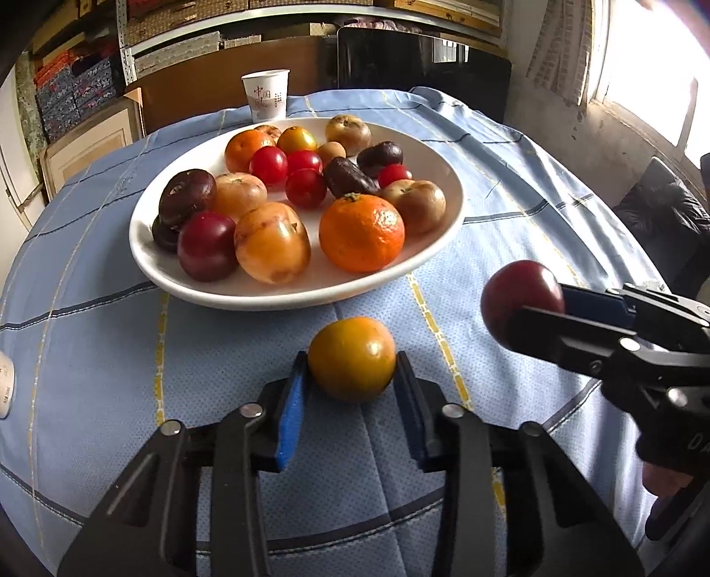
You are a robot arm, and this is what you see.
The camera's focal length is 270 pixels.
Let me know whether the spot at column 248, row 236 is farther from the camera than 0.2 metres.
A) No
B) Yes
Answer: A
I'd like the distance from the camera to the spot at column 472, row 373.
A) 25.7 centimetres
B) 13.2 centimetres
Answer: B
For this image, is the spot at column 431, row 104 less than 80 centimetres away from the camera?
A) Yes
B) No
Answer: A
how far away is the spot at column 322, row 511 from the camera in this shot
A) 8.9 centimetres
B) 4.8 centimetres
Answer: A
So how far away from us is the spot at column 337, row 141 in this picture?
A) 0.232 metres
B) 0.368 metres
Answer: A
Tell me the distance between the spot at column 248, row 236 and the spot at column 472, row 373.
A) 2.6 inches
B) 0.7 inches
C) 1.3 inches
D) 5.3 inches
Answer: D
